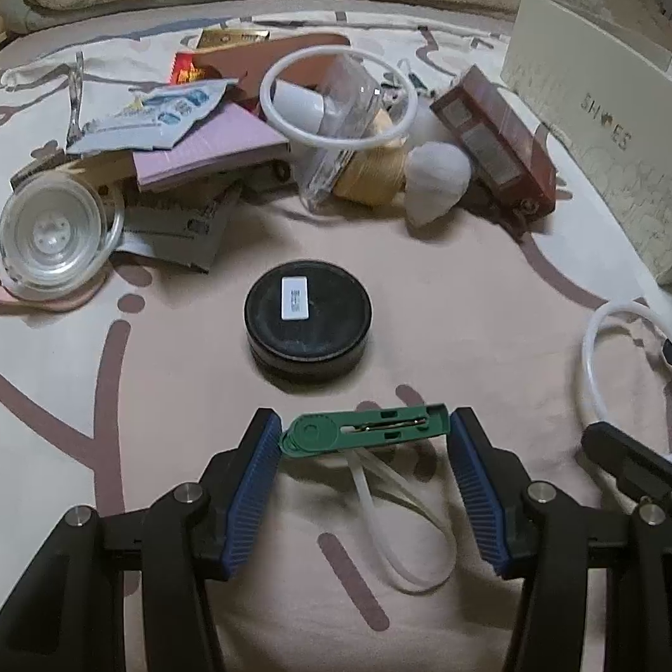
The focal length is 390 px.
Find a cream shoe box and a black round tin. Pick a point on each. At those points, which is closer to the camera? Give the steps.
Cream shoe box: pixel (650, 158), depth ≈ 18.8 cm
Black round tin: pixel (307, 323), depth ≈ 14.0 cm
Depths: 14.0 < 18.8
Closer: black round tin
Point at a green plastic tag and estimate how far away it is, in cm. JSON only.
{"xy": [365, 428], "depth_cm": 10.7}
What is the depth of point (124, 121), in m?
0.147
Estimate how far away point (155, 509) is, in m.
0.067
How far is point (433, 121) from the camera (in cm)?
18.1
